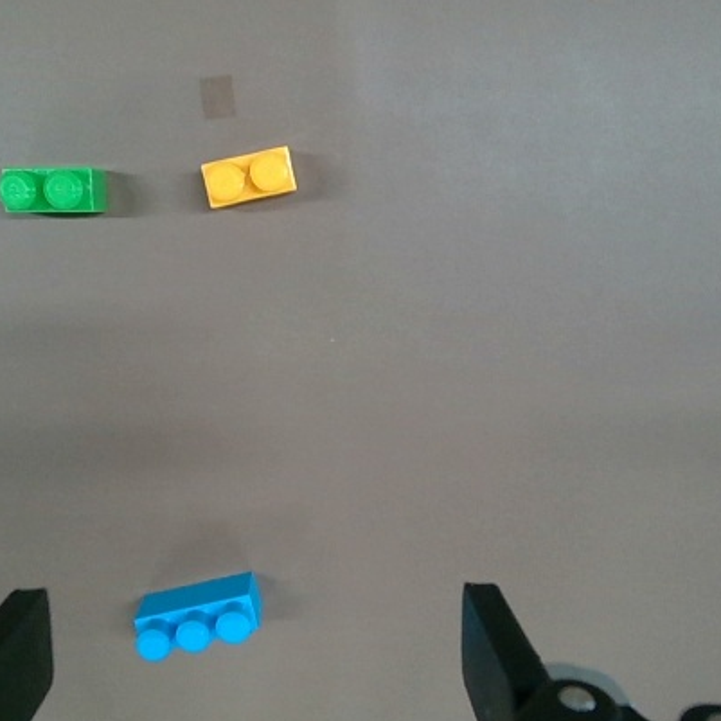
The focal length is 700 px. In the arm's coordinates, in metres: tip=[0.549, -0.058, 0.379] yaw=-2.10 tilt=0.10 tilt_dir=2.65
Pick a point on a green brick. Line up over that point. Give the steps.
Green brick: at (29, 191)
Going straight down, the gripper lands at: (289, 321)
Offset right in the image ≈ -0.173 m
Offset up in the image ≈ 0.102 m
Image right, in the arm's axes = (cos(yaw), sin(yaw)) = (cos(-2.10), sin(-2.10)) = (-0.505, -0.863)
Image up, in the arm's axes = (-sin(yaw), cos(yaw)) = (0.863, -0.505)
Move = offset right · image right + offset up · image up = -0.173 · (-0.505, -0.863) + 0.102 · (0.863, -0.505) = (0.175, 0.098) m
New position = tip + move = (0.549, -0.058) + (0.175, 0.098) = (0.724, 0.040) m
Length of the move = √(0.175² + 0.098²) = 0.201 m
Lined up before the move (within 0.02 m)? 0.201 ≥ 0.02, so no
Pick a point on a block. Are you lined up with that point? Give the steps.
Block: at (184, 615)
Going straight down, the gripper lands at: (289, 321)
Offset right in the image ≈ -0.086 m
Offset up in the image ≈ -0.224 m
Image right, in the arm's axes = (cos(yaw), sin(yaw)) = (cos(-2.10), sin(-2.10)) = (-0.505, -0.863)
Image up, in the arm's axes = (-sin(yaw), cos(yaw)) = (0.863, -0.505)
Move = offset right · image right + offset up · image up = -0.086 · (-0.505, -0.863) + (-0.224) · (0.863, -0.505) = (-0.150, 0.187) m
New position = tip + move = (0.549, -0.058) + (-0.150, 0.187) = (0.399, 0.129) m
Length of the move = √((-0.150)² + 0.187²) = 0.240 m
Lined up (within 0.02 m)? 0.240 ≥ 0.02, so no
